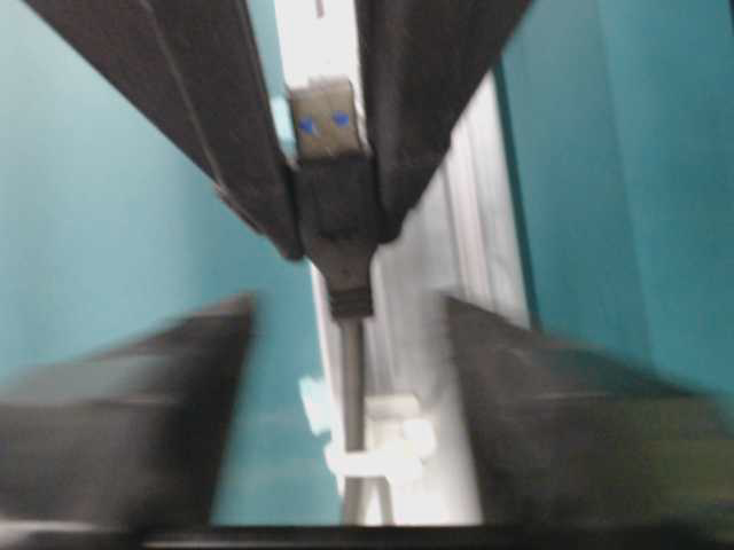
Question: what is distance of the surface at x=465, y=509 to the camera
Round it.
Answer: About 22 cm

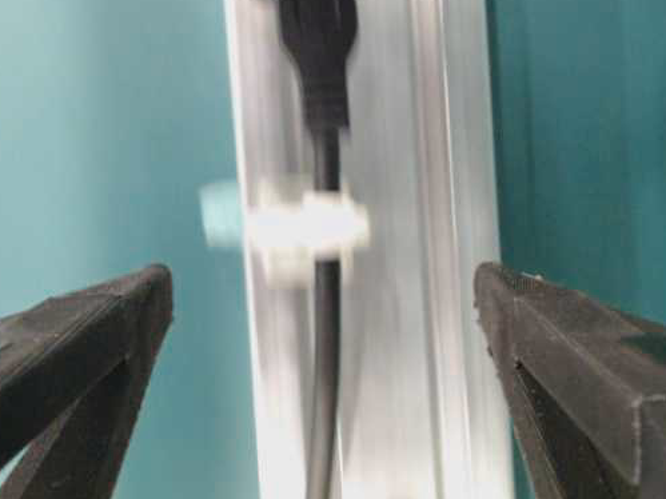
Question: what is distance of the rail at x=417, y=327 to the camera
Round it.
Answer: About 21 cm

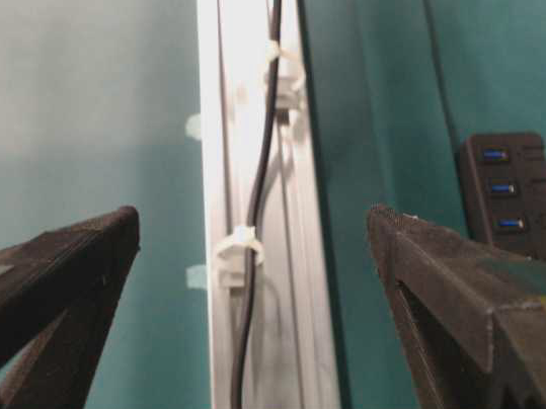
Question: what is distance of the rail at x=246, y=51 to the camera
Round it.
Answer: About 40 cm

